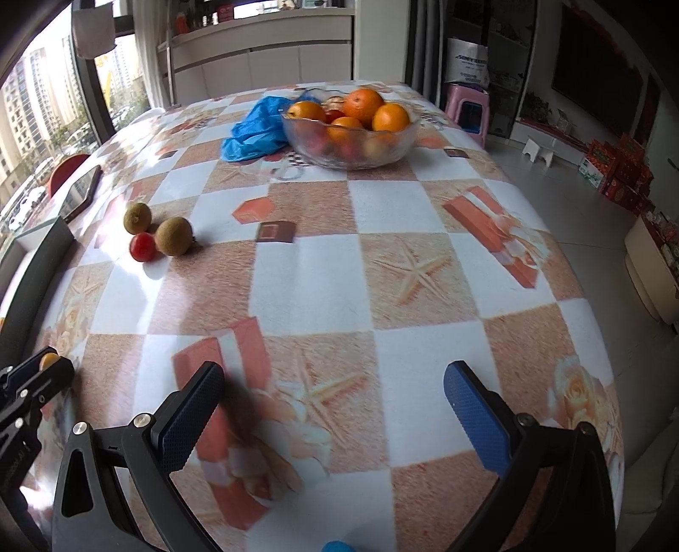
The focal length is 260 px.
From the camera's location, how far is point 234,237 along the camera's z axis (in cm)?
16.2

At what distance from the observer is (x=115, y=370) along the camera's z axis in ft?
0.35

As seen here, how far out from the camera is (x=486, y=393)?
0.08m

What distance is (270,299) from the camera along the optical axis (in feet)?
0.45

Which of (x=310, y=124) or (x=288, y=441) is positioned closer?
(x=288, y=441)

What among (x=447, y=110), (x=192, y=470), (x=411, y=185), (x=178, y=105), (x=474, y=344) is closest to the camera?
(x=192, y=470)

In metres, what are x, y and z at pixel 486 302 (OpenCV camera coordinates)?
(0.088, 0.007, 0.131)

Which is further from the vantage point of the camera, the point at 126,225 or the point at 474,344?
the point at 126,225

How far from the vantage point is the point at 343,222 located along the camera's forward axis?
16.9 cm

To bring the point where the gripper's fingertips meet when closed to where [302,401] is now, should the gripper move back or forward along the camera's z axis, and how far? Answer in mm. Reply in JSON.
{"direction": "back", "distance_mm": 23}

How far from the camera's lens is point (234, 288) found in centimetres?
13.9

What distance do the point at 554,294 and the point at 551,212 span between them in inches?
61.82

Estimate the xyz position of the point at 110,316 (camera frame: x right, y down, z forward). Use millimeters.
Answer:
(-150, 18, 127)

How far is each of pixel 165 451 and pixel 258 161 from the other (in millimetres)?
241

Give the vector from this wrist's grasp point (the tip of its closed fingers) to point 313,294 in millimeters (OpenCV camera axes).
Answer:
(-11, -34, 9)

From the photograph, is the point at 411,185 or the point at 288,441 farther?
the point at 411,185

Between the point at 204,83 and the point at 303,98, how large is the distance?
4.904 ft

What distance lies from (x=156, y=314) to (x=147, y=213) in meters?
0.09

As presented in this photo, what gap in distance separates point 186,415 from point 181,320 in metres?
0.07

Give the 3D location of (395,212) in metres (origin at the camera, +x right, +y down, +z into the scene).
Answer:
(0.044, -0.055, 0.175)

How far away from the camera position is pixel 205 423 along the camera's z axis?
0.280 feet

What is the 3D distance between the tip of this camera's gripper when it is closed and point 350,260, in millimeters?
58

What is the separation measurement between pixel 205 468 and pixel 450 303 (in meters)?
0.15

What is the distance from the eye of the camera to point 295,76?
1.10 meters

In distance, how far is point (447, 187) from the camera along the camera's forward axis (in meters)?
0.19

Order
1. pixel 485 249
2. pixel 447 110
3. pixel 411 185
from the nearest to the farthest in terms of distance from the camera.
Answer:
pixel 485 249 < pixel 411 185 < pixel 447 110

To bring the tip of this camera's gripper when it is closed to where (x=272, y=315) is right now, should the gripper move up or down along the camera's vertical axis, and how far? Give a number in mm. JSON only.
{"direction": "up", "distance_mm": 24}
